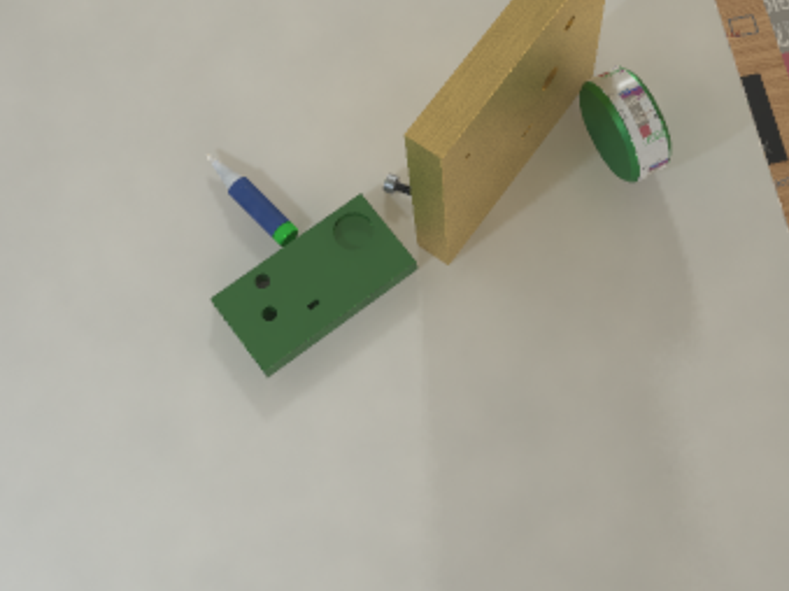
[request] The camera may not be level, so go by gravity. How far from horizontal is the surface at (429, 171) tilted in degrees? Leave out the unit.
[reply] 90
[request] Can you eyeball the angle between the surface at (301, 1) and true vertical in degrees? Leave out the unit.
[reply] 90
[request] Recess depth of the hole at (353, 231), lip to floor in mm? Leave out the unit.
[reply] 7
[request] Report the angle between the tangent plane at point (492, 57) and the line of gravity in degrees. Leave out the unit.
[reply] 90
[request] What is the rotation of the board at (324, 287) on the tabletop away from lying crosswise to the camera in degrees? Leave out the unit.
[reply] 37
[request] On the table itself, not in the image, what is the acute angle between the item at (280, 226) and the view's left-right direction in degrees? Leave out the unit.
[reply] 47
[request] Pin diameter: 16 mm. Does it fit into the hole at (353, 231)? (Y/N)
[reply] Y
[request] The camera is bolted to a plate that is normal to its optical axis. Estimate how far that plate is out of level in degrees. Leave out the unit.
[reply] 19
